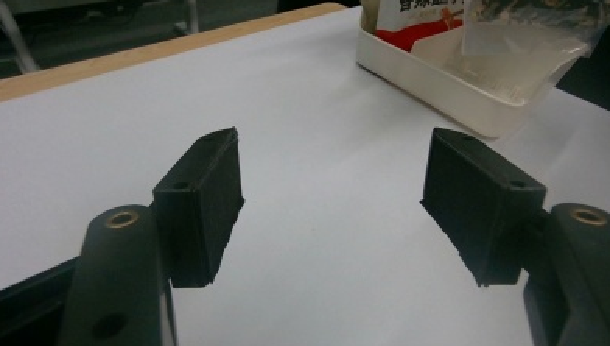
Along the viewing direction, how far away is the tray at x=441, y=83? Answer in m. Return JSON. Answer: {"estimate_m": 0.371}
Estimate the distance between the camera and the point at x=58, y=184. Answer in m. Return JSON. Answer: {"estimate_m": 0.262}
Give me the depth of the point at x=167, y=103. Answer in m. Return JSON. Answer: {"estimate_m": 0.350}
From where this photo was taken, how far away is the point at x=232, y=287? Answer in m. Return JSON. Answer: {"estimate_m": 0.221}
In three-dimensional space, how far apart are the tray at x=441, y=83 and the point at x=534, y=39? Answer in m. Return JSON. Answer: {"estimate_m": 0.106}
Tell me if the point at x=534, y=39 is farther away than the point at x=78, y=237. Return JSON. Answer: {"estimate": true}
Which one is closer up, the point at x=567, y=220 or the point at x=114, y=8? Return JSON. Answer: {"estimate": "point at x=567, y=220"}
